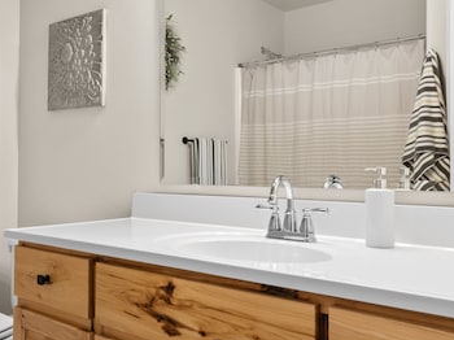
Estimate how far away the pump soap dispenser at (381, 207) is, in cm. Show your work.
Edge pixels: (379, 167), (380, 248)
Physical span ≈ 21.1 cm
Apparent span = √((380 − 379)² + (248 − 167)²) = 81 px
Focal length ≈ 500 px
Distance from the camera = focal length × physical span ÷ apparent span = 500 × 21.1 ÷ 81 = 130.2 cm
